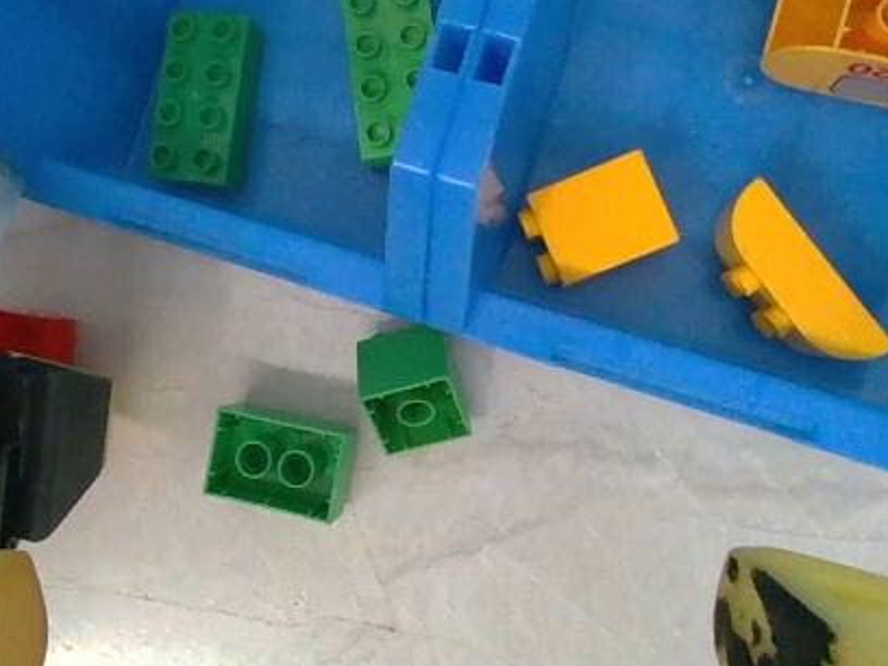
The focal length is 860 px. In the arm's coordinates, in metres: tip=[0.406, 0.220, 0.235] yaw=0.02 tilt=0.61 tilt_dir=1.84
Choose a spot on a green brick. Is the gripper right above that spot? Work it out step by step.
Green brick: pixel (410, 395)
Going straight down, the gripper lands at: (480, 446)
Error right in the picture: about -0.022 m
Error up in the picture: about 0.019 m
Picture right, in the arm's axes = (cos(yaw), sin(yaw)) = (cos(0.02), sin(0.02)) = (1.000, 0.020)
Picture up, in the arm's axes = (-sin(yaw), cos(yaw)) = (-0.020, 1.000)
Move = error right * picture right + error up * picture up = -0.022 * (1.000, 0.020) + 0.019 * (-0.020, 1.000) = (-0.022, 0.019) m
New position = tip + move = (0.406, 0.220) + (-0.022, 0.019) = (0.384, 0.239) m
Length of the move = sqrt((-0.022)^2 + 0.019^2) = 0.029 m
Lined up (within 0.02 m)? 0.029 >= 0.02, so no
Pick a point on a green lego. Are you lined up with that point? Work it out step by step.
Green lego: pixel (207, 85)
Going straight down, the gripper lands at: (480, 446)
Error right in the picture: about -0.095 m
Error up in the picture: about 0.133 m
Picture right, in the arm's axes = (cos(yaw), sin(yaw)) = (cos(0.02), sin(0.02)) = (1.000, 0.020)
Picture up, in the arm's axes = (-sin(yaw), cos(yaw)) = (-0.020, 1.000)
Move = error right * picture right + error up * picture up = -0.095 * (1.000, 0.020) + 0.133 * (-0.020, 1.000) = (-0.098, 0.131) m
New position = tip + move = (0.406, 0.220) + (-0.098, 0.131) = (0.308, 0.351) m
Length of the move = sqrt((-0.098)^2 + 0.131^2) = 0.164 m
Lined up (within 0.02 m)? 0.164 >= 0.02, so no
